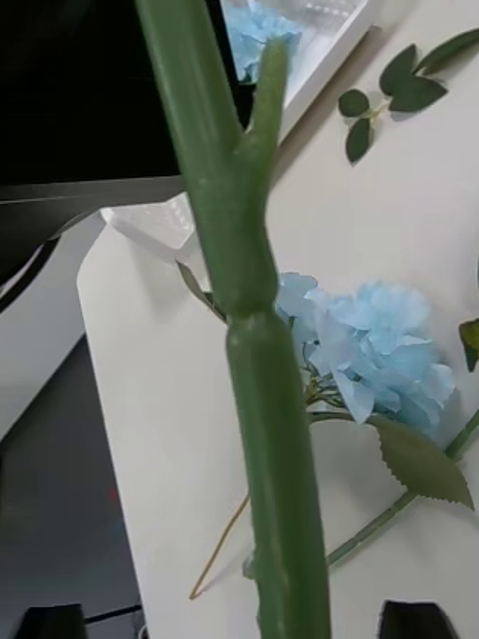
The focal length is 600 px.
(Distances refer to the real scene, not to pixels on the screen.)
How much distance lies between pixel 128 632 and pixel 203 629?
1.553m

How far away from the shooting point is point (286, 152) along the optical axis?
0.666m

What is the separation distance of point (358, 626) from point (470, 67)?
432 millimetres

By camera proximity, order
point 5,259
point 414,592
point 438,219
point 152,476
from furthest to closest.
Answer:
point 152,476, point 438,219, point 414,592, point 5,259

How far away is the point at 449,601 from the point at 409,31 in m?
0.512

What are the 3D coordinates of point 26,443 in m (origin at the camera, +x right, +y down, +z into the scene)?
(-1.104, 0.643, 3.051)

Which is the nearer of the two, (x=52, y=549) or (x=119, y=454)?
(x=119, y=454)

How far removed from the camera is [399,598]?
1.129 feet

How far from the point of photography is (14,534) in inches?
105.66

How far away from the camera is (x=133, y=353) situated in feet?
2.428

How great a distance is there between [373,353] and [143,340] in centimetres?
44.1

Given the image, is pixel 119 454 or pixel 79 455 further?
pixel 79 455

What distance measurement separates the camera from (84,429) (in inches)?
102.61

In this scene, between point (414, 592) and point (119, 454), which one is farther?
point (119, 454)

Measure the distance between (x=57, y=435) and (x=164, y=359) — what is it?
7.580 ft

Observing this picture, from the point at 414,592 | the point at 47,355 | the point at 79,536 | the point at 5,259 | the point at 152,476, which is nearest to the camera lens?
the point at 5,259

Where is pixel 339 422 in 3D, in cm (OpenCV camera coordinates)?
(7.3, 7.5, 43.6)

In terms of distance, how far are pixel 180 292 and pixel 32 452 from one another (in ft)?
8.251

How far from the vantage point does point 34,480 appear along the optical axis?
9.082 ft

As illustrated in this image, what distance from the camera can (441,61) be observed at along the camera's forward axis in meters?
0.523

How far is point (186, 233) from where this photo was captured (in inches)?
28.69

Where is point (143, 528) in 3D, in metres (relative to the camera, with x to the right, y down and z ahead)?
(-0.091, 0.199, 0.563)

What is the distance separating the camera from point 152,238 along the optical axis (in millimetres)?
661
